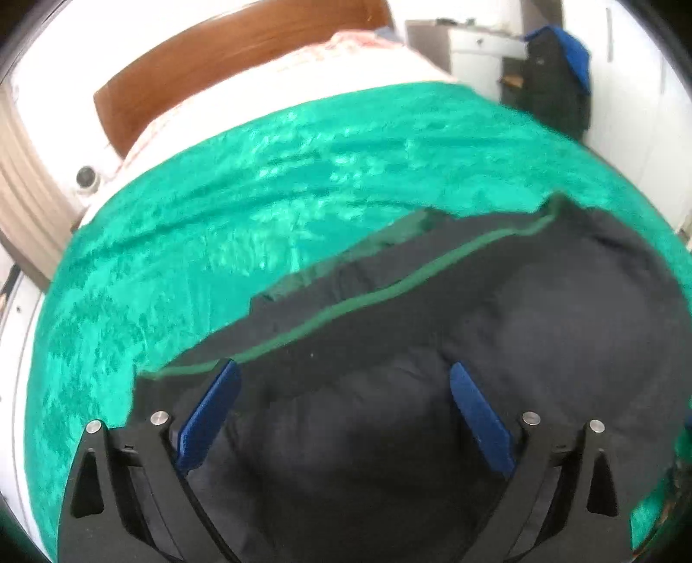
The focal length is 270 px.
pixel (207, 212) range from camera (centimeters):
39.3
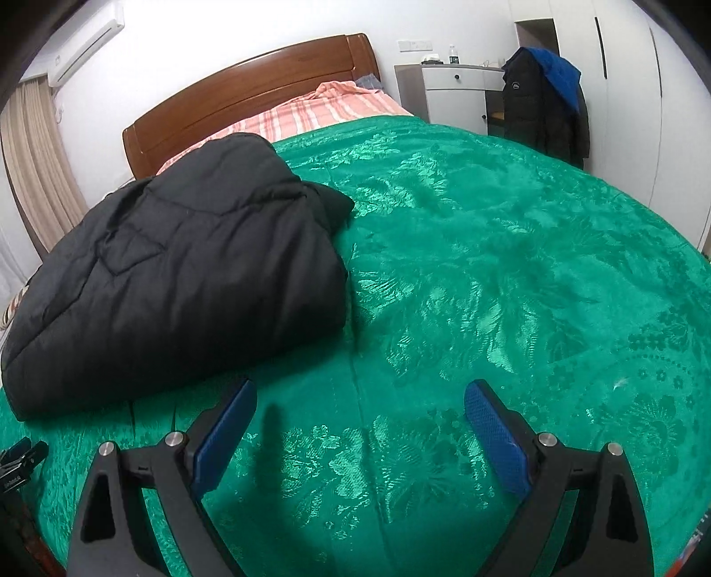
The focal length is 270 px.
pixel (342, 331) range from camera (centimeters):
16.3
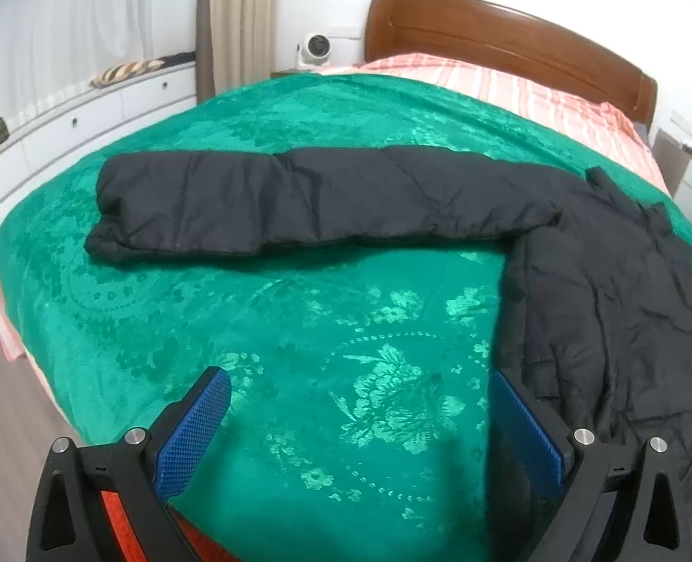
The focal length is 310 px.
pixel (473, 176) range from camera (centimeters):
27.6
